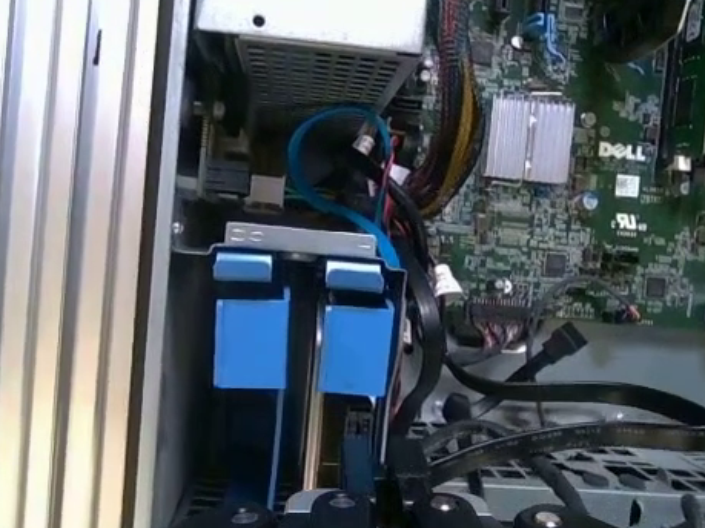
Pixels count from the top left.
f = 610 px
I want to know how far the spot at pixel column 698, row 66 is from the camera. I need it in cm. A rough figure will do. 31 cm
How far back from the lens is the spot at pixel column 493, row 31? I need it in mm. 317 mm
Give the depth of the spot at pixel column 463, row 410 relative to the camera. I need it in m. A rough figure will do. 0.28 m
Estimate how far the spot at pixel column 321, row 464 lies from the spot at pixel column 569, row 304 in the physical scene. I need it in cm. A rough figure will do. 19 cm
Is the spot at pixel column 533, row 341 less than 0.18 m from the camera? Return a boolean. False
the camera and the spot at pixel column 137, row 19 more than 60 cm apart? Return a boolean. False
